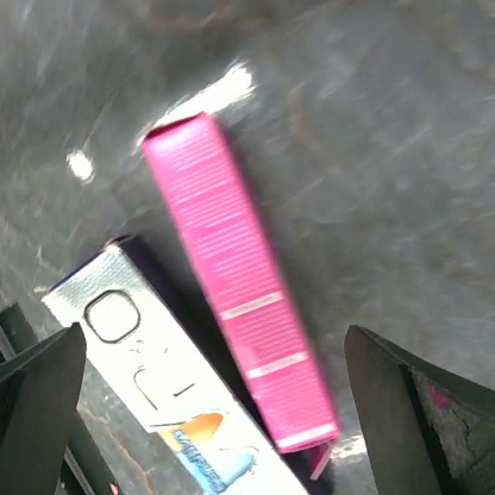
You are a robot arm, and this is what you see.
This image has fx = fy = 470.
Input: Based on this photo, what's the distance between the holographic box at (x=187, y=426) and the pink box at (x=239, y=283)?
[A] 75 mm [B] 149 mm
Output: A
